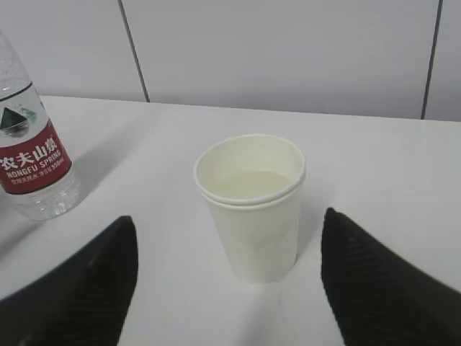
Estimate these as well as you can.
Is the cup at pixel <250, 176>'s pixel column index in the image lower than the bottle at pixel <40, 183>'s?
No
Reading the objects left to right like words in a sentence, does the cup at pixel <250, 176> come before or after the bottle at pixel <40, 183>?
After
